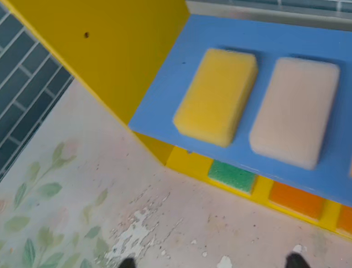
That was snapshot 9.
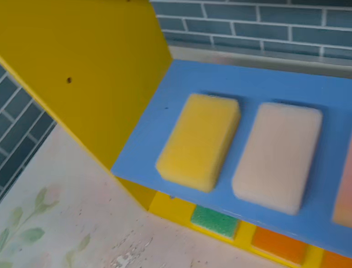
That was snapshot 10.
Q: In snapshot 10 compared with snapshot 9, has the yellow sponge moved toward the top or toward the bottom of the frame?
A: Toward the bottom.
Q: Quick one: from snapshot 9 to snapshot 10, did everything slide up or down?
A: Down.
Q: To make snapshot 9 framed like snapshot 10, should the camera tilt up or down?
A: Up.
